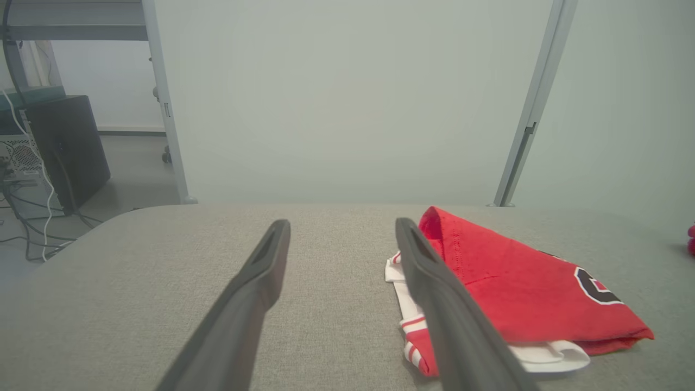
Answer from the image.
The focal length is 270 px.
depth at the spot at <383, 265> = 326 mm
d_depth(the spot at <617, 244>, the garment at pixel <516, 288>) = 167 mm
